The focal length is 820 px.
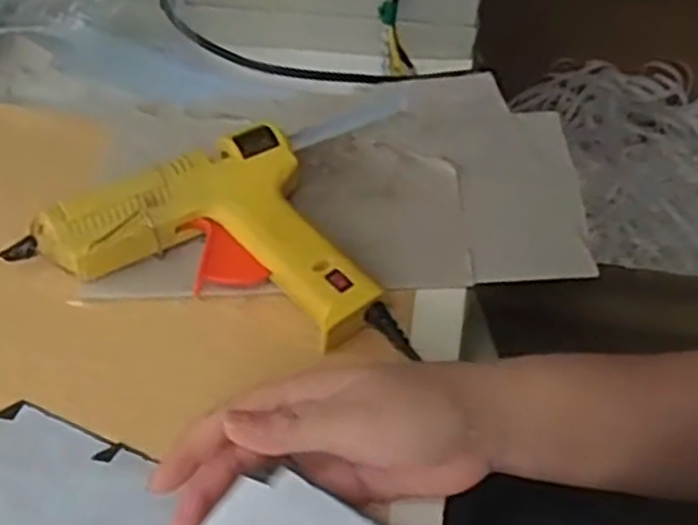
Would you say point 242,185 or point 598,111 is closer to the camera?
point 242,185

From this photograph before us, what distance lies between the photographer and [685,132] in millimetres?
1411

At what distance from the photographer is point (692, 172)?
1.338 metres

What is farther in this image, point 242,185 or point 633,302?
point 633,302

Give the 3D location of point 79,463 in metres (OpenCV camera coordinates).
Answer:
(-0.138, 0.103, 0.410)

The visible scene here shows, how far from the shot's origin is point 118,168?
0.549m

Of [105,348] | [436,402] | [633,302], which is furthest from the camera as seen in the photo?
[633,302]

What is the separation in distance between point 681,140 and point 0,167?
3.819 feet

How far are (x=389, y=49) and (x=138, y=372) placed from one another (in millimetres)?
391

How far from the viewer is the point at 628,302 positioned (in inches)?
26.05

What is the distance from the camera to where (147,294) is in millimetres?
479

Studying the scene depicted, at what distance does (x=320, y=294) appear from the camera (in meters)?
0.457

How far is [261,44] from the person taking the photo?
0.762 m

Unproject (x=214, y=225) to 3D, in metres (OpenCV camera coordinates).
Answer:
(-0.080, -0.022, 0.487)

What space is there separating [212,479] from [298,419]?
5.9 cm

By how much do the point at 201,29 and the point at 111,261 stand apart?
0.351 m

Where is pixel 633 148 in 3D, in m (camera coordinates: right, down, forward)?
(0.461, -0.184, 1.393)

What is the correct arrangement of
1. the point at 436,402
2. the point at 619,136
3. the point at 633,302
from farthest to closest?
the point at 619,136 → the point at 633,302 → the point at 436,402

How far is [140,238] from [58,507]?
0.158m

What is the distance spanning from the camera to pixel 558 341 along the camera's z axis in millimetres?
685

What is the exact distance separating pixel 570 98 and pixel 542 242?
3.272 feet

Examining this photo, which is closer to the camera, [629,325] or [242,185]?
[242,185]

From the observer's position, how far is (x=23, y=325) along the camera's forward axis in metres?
0.472
